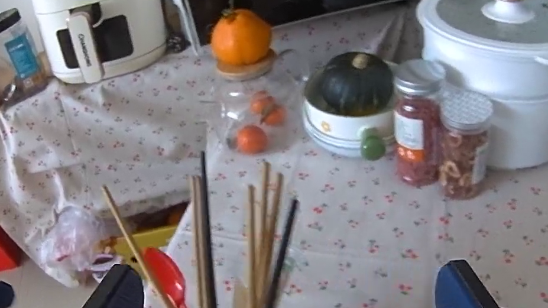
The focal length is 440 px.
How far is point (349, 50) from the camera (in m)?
0.786
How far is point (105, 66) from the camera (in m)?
0.694
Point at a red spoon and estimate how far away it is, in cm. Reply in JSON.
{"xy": [167, 272], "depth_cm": 30.4}
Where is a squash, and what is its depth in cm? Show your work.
Position in the image: (357, 80)
Edge pixels: (356, 52), (356, 116)
Size in pixels = 116 − 52 = 64 px
Real size ≈ 8.8 cm
Depth = focal length × real size ÷ size in pixels = 440 × 8.8 ÷ 64 = 60.5 cm
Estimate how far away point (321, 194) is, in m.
0.547
